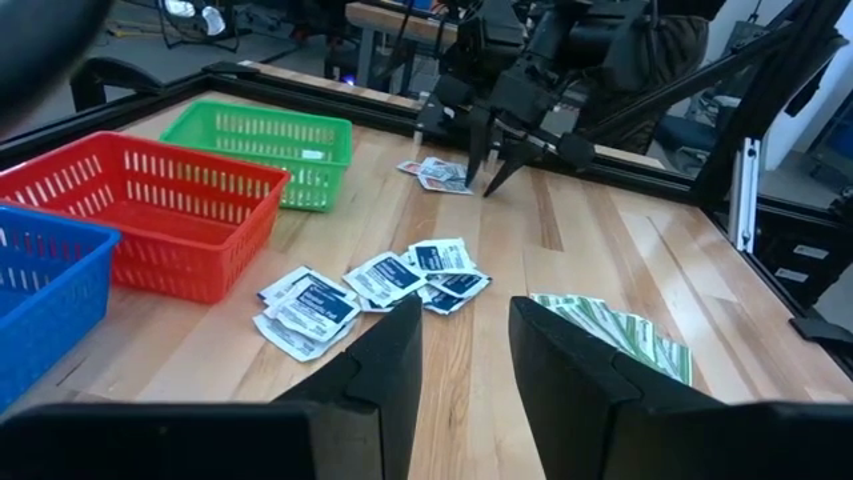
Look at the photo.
[INFO] the green basket at (295, 142) vertical displacement from end effector boresight, wrist camera: up by 0.1 centimetres
[INFO] finger-to-white packet at (387, 279) gap: 23.0 centimetres
[INFO] the green basket at (295, 142) offset left or right of the fingertips: left by 15.5 centimetres
[INFO] fingers to the green basket at (295, 142) forward along the gripper's axis: 37.2 centimetres
